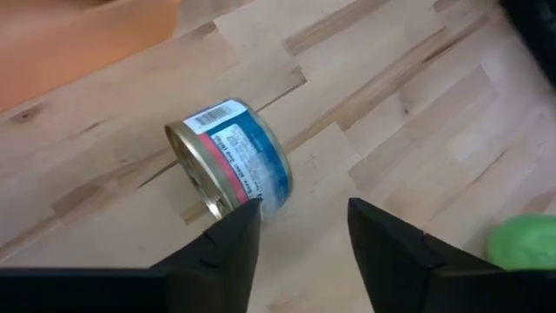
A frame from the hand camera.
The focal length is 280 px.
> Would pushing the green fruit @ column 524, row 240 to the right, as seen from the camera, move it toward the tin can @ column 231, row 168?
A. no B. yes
A
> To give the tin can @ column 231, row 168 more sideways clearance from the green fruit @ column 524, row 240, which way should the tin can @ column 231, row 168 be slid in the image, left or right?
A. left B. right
A
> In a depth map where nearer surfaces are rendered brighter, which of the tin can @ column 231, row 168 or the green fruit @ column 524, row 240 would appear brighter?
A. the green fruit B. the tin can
B
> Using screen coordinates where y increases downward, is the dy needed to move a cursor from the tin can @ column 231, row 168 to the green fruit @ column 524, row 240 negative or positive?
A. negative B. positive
B
